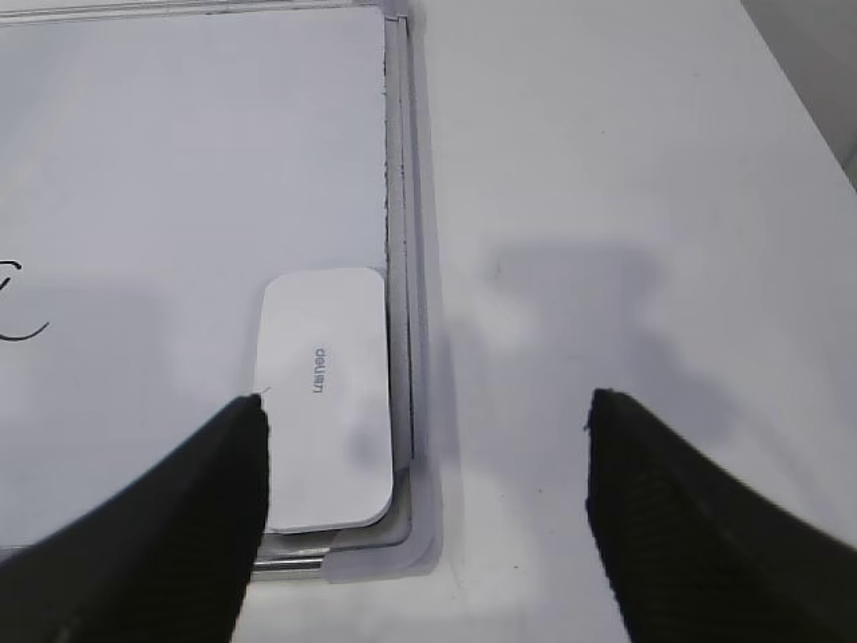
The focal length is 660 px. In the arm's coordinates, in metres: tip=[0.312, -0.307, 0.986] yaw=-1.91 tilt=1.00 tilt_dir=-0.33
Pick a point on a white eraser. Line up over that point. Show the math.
White eraser: pixel (323, 381)
Spot straight below the gripper: (423, 599)
Error right in the image ≈ -0.044 m
Error up in the image ≈ 0.083 m
Image right, in the arm's axes = (cos(yaw), sin(yaw)) = (cos(-1.91), sin(-1.91)) = (-0.333, -0.943)
Image up, in the arm's axes = (-sin(yaw), cos(yaw)) = (0.943, -0.333)
Move = error right · image right + error up · image up = -0.044 · (-0.333, -0.943) + 0.083 · (0.943, -0.333) = (0.093, 0.014) m
Target = tip + move = (0.312, -0.307) + (0.093, 0.014) = (0.405, -0.293) m
Length of the move = √(0.093² + 0.014²) = 0.094 m
Lined up to begin with (within 0.02 m)? 0.094 ≥ 0.02, so no
